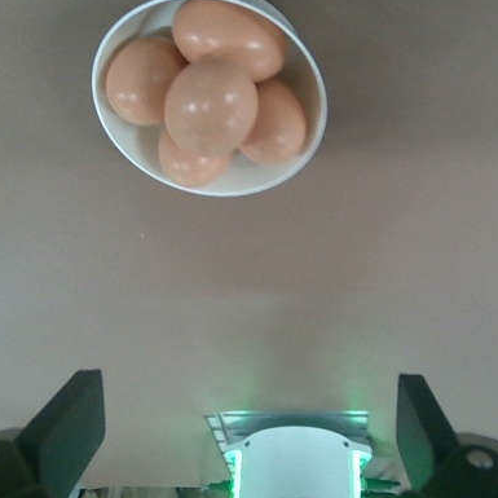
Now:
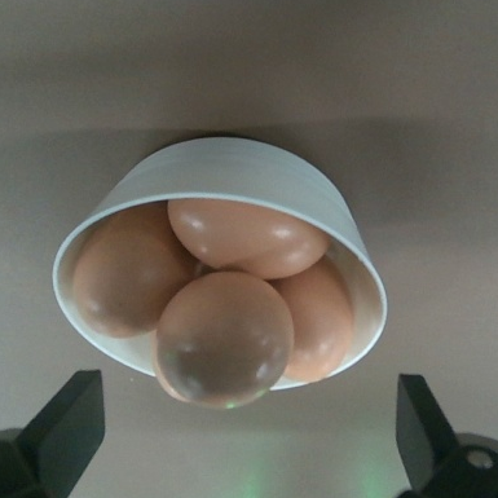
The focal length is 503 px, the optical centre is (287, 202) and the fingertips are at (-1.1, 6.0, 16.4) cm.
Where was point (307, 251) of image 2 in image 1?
[270, 62]
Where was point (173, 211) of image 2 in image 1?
[177, 25]
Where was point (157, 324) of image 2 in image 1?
[163, 114]
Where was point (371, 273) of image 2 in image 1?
[317, 80]
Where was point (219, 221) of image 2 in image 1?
[208, 26]
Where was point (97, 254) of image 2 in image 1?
[123, 59]
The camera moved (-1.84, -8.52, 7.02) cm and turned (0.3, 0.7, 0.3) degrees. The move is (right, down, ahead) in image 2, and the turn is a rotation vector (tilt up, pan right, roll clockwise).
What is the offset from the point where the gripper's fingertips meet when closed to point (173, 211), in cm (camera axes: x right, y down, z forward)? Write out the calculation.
In image 1: (177, 25)
Lens distortion: small
With the camera's turn undone = (177, 25) rotated by (-0.3, -0.7, -0.3) degrees = (170, 28)
Shift in y = 28 − 211 = -183 px
Pixels from centre = 28 − 202 = -174 px
Depth = (focal length × move down − pixels from centre × move ahead) / shift = (503 × (-8.52) − (-174) × 7.02) / (-183) = (-4285.56 − (-1221.48)) / (-183) = -3064.08 / (-183) = 16.7 cm
Right of the camera = (x − centre x) × depth / focal length = (173 − 287) × 16.7 / 503 = -3.8 cm
Down from the camera = (y − centre y) × depth / focal length = (211 − 202) × 16.7 / 503 = 0.3 cm
Offset = (right, down, depth) − fingertips = (-3.8, 0.3, 16.7) − (-1.1, 6.0, 16.4) = (-2.7, -5.7, 0.3) cm
If I closed now, would that point be between the fingertips? no
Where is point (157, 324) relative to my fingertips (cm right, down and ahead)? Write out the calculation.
In image 1: (163, 114)
Lens distortion: small
With the camera's turn undone = (163, 114) rotated by (-0.3, -0.7, -0.3) degrees = (156, 117)
Shift in y = 117 − 324 = -207 px
Pixels from centre = 117 − 202 = -85 px
Depth = (focal length × move down − pixels from centre × move ahead) / shift = (503 × (-8.52) − (-85) × 7.02) / (-207) = (-4285.56 − (-596.7)) / (-207) = -3688.86 / (-207) = 17.8 cm
Right of the camera = (x − centre x) × depth / focal length = (157 − 287) × 17.8 / 503 = -4.6 cm
Down from the camera = (y − centre y) × depth / focal length = (324 − 202) × 17.8 / 503 = 4.3 cm
Offset = (right, down, depth) − fingertips = (-4.6, 4.3, 17.8) − (-1.1, 6.0, 16.4) = (-3.5, -1.7, 1.4) cm
If I closed now, would that point be between the fingertips? no
